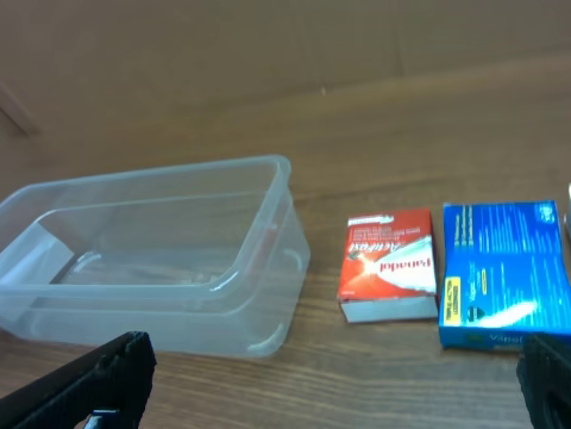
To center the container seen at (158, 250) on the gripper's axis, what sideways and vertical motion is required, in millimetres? Left 193mm; down 144mm.
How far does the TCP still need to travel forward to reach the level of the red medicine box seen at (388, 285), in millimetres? 157mm.
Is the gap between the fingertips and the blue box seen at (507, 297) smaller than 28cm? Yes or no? Yes.
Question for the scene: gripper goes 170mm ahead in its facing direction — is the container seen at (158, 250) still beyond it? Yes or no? Yes.
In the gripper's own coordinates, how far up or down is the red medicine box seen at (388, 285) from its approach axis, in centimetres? Down 9.0cm.
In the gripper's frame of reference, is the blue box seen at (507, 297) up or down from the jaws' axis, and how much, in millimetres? Down 77mm.
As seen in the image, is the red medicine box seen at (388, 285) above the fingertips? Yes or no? Yes.
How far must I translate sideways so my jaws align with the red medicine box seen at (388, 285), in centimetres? Right 4.0cm.
